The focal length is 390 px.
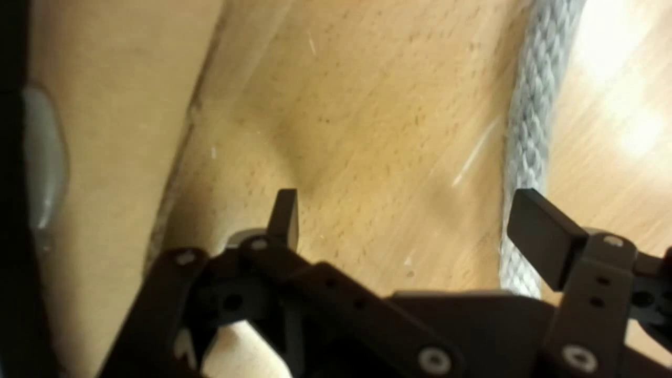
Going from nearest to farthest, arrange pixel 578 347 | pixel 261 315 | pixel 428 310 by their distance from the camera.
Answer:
pixel 578 347 < pixel 428 310 < pixel 261 315

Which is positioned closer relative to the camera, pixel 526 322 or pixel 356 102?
pixel 526 322

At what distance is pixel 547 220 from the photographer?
0.134 metres

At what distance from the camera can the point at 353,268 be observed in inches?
7.62

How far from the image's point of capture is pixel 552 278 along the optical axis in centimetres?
13.2

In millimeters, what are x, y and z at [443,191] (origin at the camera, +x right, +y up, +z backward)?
(51, 0, -186)

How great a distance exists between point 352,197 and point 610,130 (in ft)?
0.424

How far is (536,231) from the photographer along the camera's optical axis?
0.141 meters

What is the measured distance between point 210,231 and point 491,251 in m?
0.141

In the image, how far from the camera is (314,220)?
18.2 centimetres

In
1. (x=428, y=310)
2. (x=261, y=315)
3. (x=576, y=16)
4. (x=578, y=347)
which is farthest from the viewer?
(x=576, y=16)

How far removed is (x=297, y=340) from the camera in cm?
9.9

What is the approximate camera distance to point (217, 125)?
165mm

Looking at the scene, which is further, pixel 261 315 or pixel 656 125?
pixel 656 125

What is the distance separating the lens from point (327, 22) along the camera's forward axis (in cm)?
15.9

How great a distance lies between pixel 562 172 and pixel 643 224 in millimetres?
60

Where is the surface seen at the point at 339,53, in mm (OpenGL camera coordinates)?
(1, 58, -163)

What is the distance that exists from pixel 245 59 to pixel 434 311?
0.124 meters

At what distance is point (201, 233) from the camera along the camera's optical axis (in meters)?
0.177

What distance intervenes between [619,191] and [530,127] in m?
0.071

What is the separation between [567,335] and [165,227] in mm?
159

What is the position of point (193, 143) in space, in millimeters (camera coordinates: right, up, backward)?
(-62, 21, -166)

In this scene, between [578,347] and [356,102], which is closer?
[578,347]
